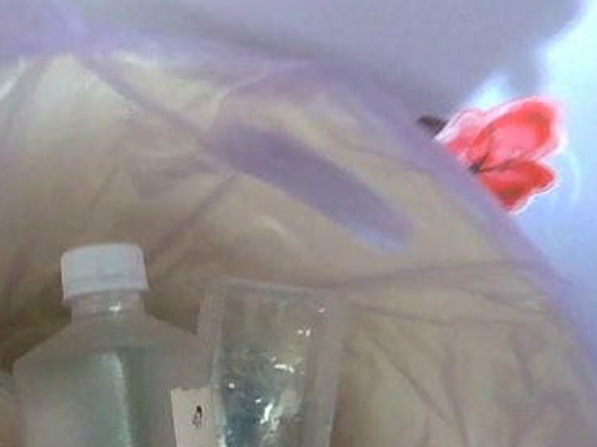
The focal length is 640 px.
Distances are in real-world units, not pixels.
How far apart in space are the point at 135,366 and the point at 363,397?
5.67 inches

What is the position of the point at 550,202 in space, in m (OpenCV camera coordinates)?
(0.141, -0.011, 0.371)

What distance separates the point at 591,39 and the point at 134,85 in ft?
0.68

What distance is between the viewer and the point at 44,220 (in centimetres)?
26.2

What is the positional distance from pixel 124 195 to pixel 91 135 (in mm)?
43

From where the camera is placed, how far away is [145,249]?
30.3 cm

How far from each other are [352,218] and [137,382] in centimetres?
11.3

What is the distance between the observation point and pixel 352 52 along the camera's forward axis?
1.085ft

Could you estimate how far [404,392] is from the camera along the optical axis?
284 millimetres

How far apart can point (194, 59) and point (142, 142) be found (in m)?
0.05

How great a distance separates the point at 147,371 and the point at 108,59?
3.96 inches

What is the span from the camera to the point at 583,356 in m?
0.21

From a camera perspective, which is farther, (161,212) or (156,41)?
(161,212)

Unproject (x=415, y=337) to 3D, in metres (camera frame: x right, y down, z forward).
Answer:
(0.049, 0.049, 0.272)

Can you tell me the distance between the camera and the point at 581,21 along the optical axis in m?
0.29

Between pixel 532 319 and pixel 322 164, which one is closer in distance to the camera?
pixel 532 319

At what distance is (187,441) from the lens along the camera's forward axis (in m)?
0.20

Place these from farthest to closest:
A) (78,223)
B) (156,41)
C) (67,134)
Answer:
(78,223) > (67,134) > (156,41)

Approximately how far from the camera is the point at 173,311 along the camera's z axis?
0.35m

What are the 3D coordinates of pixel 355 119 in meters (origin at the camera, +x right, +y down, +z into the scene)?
(0.019, -0.036, 0.224)

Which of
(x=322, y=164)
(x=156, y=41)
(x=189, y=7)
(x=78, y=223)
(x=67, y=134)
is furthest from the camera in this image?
(x=189, y=7)

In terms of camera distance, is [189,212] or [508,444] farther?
[189,212]

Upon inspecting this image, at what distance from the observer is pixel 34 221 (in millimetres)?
260
